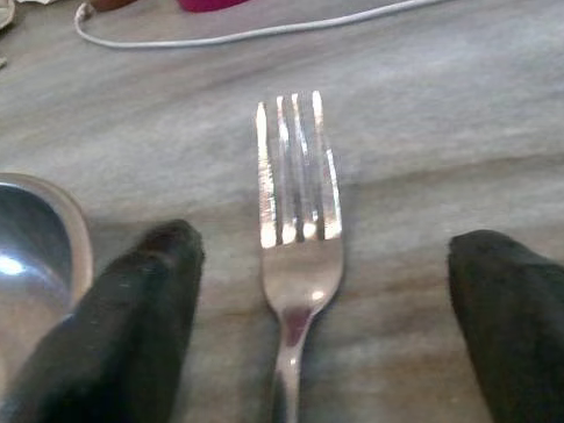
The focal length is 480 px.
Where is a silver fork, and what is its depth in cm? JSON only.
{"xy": [300, 203], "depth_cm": 14.0}
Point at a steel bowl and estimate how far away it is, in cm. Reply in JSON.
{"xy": [2, 250], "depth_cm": 14.7}
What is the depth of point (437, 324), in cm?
10.0
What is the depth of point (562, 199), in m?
0.11
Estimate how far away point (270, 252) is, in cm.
12.9
